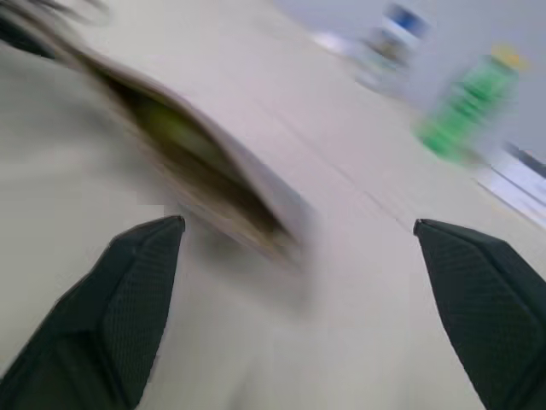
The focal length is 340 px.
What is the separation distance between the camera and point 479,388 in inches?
2.78

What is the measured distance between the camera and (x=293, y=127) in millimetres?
369

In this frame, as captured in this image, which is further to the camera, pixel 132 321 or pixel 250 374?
pixel 250 374

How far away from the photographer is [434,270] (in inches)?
3.58

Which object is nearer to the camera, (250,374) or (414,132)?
(250,374)

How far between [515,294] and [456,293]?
0.061ft

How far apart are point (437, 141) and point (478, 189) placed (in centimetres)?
9.0

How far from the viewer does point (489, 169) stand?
46.8cm

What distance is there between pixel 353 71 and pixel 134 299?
0.614 metres

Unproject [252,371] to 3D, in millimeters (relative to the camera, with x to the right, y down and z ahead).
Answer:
(-8, 74, 148)

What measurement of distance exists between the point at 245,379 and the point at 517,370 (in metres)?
0.110

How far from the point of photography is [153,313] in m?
0.077

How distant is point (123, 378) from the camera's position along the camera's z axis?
64 mm

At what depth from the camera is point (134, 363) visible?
68 millimetres

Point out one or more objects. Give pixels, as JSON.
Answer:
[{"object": "highlighter", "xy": [171, 129]}]

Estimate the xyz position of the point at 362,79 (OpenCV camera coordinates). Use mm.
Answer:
(164, -222, 594)

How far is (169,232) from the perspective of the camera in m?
0.090

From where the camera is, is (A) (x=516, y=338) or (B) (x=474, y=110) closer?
(A) (x=516, y=338)
